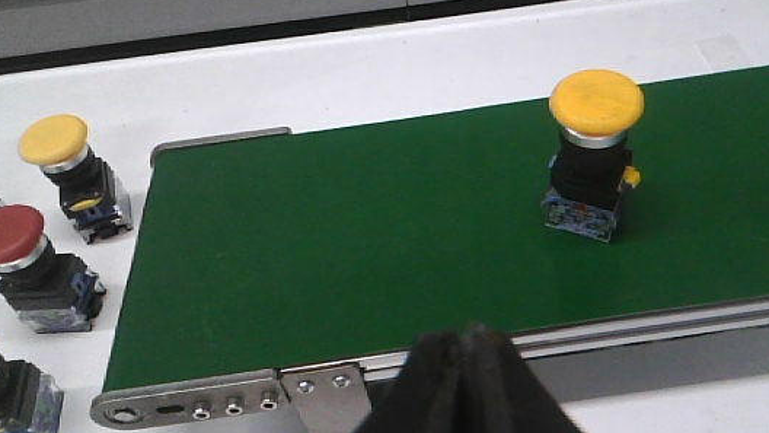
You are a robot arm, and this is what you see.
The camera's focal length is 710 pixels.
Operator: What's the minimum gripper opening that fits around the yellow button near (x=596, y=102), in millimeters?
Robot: About 38mm.
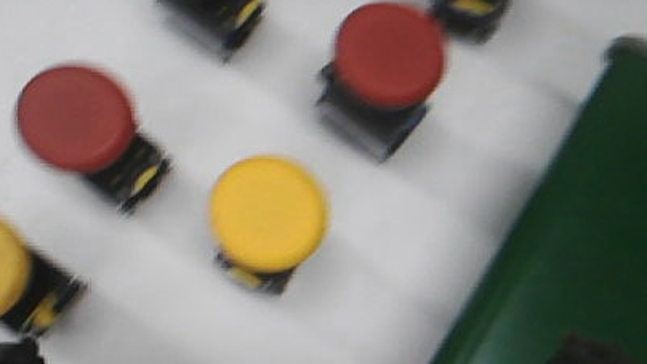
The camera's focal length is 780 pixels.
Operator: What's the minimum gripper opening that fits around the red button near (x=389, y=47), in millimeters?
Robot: About 36mm.
